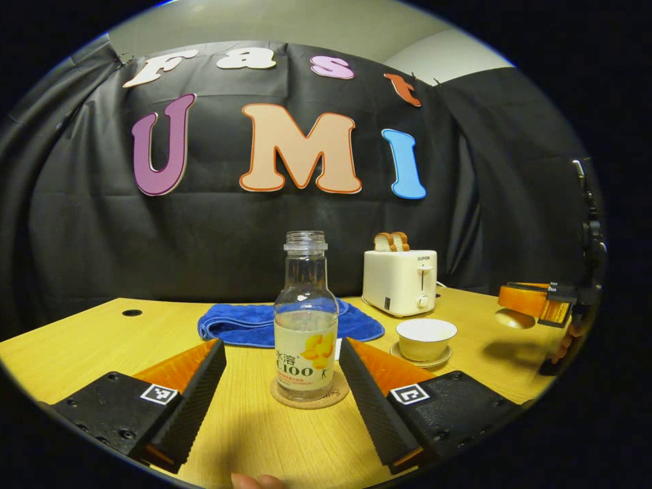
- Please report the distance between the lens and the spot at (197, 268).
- It's 51.0 cm away.
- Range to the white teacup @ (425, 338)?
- Looks like 24.0 cm.
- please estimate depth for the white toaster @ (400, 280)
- It's 45.9 cm away.
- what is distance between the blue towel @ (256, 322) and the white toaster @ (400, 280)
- Just about 31.9 cm.
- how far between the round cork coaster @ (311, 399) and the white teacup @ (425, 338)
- About 16.4 cm.
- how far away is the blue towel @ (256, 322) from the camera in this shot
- It's roughly 37.3 cm from the lens.
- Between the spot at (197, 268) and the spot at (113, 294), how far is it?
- It comes to 34.1 cm.
